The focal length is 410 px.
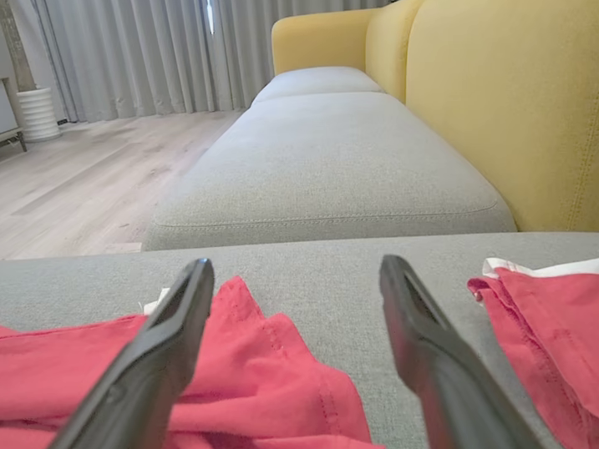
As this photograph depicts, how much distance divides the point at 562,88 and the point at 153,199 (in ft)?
4.964

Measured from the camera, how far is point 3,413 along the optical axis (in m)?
0.208

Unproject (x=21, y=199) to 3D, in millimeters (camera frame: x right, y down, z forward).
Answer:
(-1272, -117, 1846)

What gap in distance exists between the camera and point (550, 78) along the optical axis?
55.0 centimetres

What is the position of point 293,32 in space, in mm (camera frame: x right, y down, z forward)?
(-38, -1220, 2643)

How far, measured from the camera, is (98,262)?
41.0 centimetres

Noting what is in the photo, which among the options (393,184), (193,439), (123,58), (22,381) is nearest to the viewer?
(193,439)

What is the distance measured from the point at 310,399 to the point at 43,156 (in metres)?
2.922

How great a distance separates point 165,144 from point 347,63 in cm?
125.7

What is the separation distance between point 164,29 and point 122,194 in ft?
7.305

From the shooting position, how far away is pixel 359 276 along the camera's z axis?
348mm

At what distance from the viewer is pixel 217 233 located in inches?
23.40

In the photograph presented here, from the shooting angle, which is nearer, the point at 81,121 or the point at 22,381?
the point at 22,381

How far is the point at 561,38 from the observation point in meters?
0.523

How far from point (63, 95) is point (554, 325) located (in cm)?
424.8

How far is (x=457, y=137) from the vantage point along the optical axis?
915 mm

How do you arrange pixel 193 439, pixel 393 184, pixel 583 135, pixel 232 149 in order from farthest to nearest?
pixel 232 149, pixel 393 184, pixel 583 135, pixel 193 439

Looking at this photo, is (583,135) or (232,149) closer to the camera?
(583,135)

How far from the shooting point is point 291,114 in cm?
114.5

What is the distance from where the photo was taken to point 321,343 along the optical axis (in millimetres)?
272

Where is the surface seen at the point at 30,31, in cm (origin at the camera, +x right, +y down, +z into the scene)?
(-219.1, -157.8, 330.5)

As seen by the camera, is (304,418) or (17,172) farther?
(17,172)

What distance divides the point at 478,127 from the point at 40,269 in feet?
2.436
